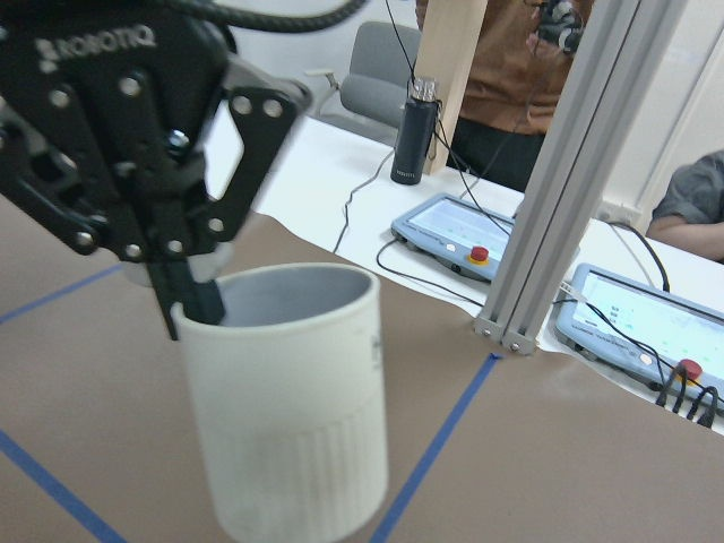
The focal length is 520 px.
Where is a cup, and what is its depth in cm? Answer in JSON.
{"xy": [287, 387], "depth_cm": 16.9}
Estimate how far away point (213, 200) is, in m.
0.180
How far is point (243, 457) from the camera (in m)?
0.180
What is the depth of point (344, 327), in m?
0.172
